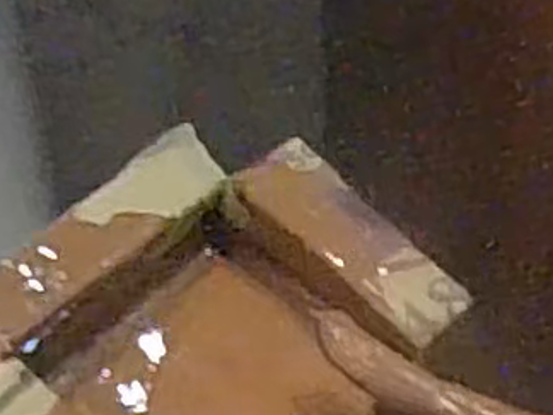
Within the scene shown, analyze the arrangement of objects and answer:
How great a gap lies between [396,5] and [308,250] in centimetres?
42.8

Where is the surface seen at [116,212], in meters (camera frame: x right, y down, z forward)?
(-0.034, 0.001, 0.254)

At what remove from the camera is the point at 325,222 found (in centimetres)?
25.1

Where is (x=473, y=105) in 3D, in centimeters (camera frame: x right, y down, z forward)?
(11.1, -5.8, 65.4)

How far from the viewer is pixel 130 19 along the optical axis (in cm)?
66.2

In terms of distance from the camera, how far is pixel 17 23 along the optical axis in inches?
24.62

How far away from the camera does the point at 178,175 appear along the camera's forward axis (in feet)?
0.86

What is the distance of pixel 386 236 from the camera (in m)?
0.25

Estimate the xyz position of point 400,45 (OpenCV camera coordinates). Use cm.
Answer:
(7.0, -9.1, 65.8)

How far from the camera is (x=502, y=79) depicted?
643 millimetres

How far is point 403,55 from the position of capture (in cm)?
66.0

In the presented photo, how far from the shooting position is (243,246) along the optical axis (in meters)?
0.26

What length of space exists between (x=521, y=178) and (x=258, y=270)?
41.0 cm

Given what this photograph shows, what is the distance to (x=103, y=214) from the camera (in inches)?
9.95

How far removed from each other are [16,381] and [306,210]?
7.0 centimetres
